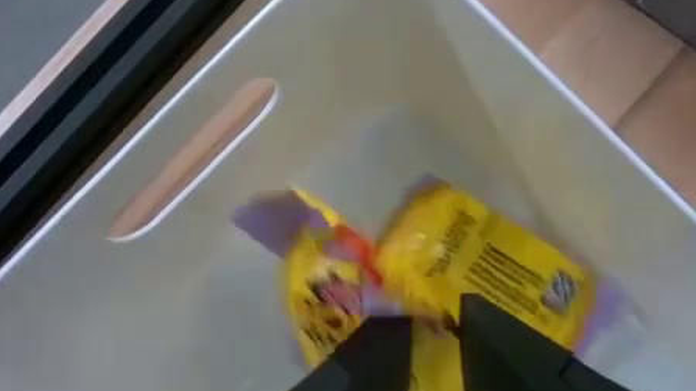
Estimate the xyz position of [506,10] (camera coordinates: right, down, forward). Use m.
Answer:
(0.059, -0.068, 0.186)

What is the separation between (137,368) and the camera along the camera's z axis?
153 mm

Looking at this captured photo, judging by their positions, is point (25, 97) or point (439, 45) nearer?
point (439, 45)

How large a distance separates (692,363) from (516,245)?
0.07m

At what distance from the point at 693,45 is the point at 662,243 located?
0.10m

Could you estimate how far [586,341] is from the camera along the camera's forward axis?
16.2cm

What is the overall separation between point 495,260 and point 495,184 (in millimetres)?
27

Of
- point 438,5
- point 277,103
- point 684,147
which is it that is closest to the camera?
point 438,5

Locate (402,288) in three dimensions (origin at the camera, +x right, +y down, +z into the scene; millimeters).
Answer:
(17, 29, 156)

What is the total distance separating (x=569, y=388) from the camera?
0.201 ft

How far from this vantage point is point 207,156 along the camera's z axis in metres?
0.15

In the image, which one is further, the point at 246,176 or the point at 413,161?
the point at 413,161

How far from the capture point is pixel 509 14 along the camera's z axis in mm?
186

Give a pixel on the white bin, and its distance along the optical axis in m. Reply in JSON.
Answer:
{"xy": [355, 35], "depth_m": 0.129}

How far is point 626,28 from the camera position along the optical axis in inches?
7.03

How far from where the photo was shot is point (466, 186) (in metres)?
0.17

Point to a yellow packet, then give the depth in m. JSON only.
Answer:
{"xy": [486, 276], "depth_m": 0.159}

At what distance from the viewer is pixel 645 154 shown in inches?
6.80

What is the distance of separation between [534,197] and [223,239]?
10.4 centimetres
